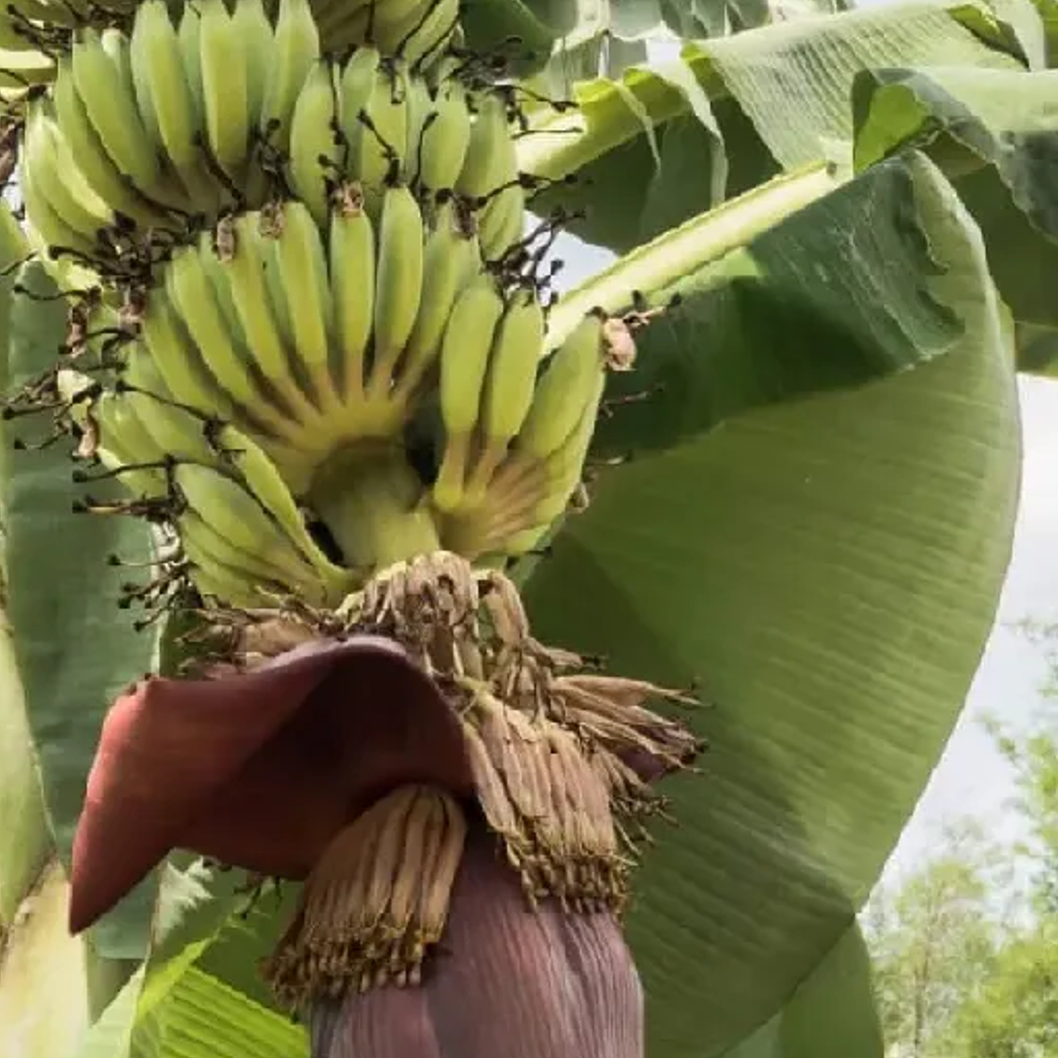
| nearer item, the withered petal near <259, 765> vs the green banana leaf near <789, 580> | The withered petal |
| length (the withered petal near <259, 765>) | 0.2 m |
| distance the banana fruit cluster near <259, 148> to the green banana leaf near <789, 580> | 0.5 m |
